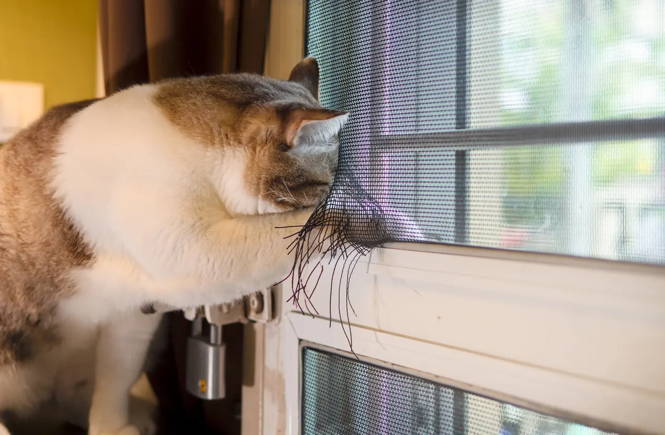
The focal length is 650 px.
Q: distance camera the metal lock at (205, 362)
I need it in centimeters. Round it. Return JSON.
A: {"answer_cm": 52}
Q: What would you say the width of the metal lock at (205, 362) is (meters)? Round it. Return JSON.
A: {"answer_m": 0.03}
